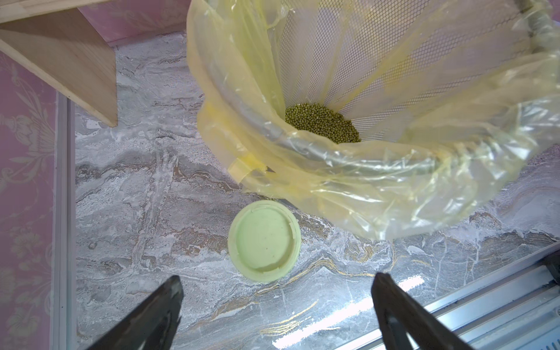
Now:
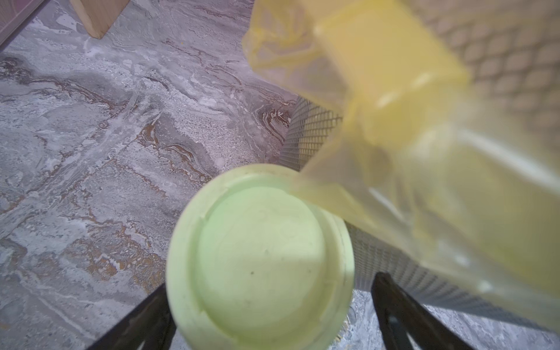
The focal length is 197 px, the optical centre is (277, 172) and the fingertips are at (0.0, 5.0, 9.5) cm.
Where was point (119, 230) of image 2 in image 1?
[190, 231]
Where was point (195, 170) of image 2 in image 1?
[214, 182]
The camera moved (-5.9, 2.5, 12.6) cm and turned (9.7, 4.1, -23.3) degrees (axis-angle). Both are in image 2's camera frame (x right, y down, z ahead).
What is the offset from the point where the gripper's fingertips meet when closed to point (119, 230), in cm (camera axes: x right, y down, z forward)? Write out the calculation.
In image 1: (190, 231)
Lens distortion: small, but non-square pixels can throw off triangulation
Depth ≈ 19.2 cm
Right of the camera ≈ -15.5 cm
Down from the camera ≈ 5.4 cm
Offset = (right, down, depth) − fingertips = (-15.5, 5.4, 19.2) − (0.0, 5.0, 9.5) = (-15.5, 0.4, 9.7) cm
If I closed now, would that point be between the fingertips? no
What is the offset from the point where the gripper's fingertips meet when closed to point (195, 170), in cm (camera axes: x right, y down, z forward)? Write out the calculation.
In image 1: (214, 182)
Lens distortion: small, but non-square pixels can throw off triangulation
Depth ≈ 23.4 cm
Right of the camera ≈ -9.8 cm
Down from the camera ≈ -0.1 cm
Offset = (right, down, depth) − fingertips = (-9.8, -0.1, 23.4) − (0.0, 5.0, 9.5) = (-9.8, -5.1, 13.9) cm
If I closed now, would that point be between the fingertips? no
